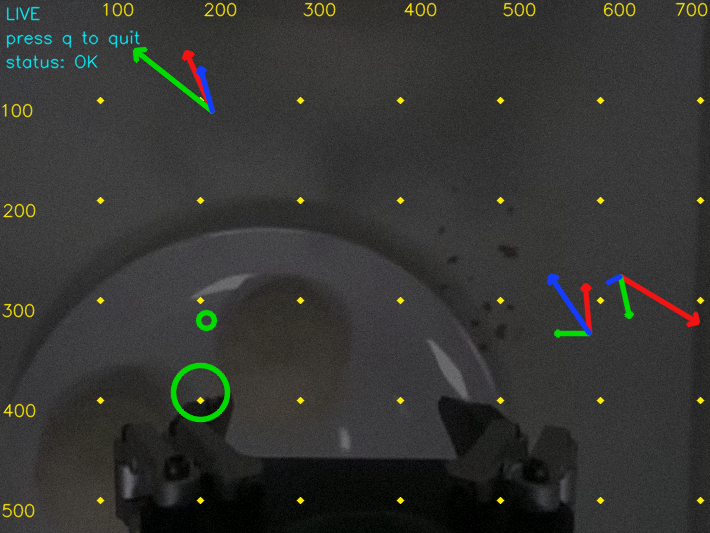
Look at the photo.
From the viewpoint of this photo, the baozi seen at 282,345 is 34.8 centimetres away.
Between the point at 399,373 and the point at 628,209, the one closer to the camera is the point at 399,373.
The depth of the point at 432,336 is 35.9 centimetres.
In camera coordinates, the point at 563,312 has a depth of 40.1 centimetres.
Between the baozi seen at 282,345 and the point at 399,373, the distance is 8.0 centimetres.
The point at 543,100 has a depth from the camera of 40.9 centimetres.
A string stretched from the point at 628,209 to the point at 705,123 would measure 9.0 centimetres.
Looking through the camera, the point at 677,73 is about 43.1 centimetres away.
